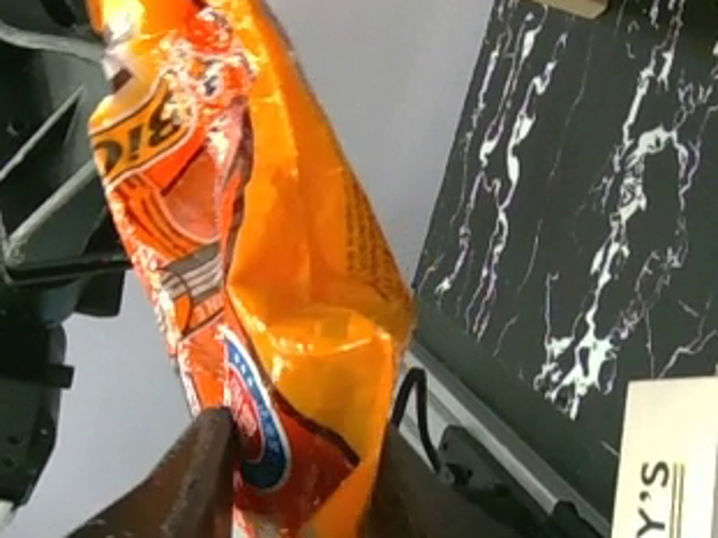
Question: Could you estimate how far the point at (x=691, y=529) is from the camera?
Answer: 34.8 centimeters

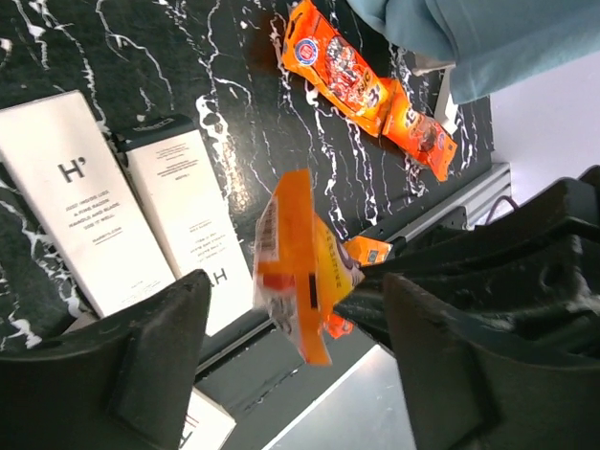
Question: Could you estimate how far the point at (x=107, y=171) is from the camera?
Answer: 25.6 centimeters

